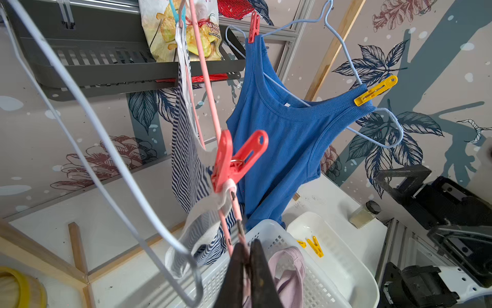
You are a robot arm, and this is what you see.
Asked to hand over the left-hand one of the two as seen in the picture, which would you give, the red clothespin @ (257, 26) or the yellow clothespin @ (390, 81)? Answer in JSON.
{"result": "the red clothespin"}

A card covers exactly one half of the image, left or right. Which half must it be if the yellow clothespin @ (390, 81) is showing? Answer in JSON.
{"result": "left"}

